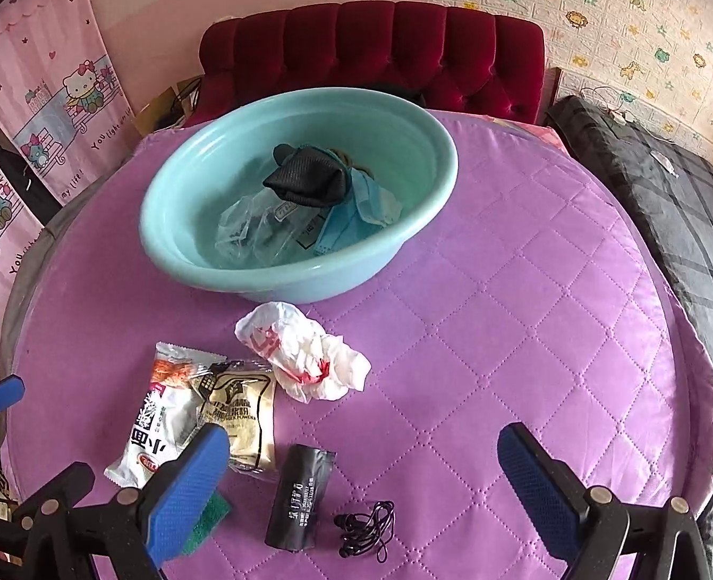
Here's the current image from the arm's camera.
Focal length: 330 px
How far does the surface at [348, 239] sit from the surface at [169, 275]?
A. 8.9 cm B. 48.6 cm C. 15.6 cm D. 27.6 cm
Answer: C
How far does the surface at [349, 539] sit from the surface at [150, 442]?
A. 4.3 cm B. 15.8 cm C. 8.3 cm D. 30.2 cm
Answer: B
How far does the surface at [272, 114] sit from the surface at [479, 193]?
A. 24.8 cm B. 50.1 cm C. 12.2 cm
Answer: A
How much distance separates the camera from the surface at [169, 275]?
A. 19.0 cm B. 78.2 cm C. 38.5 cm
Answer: A
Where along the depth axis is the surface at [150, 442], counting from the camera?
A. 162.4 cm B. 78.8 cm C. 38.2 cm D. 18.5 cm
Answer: D
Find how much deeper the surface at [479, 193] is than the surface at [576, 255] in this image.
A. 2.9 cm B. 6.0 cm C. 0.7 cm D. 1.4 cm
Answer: B
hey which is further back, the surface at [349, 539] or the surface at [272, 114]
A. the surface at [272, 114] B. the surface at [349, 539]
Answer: A
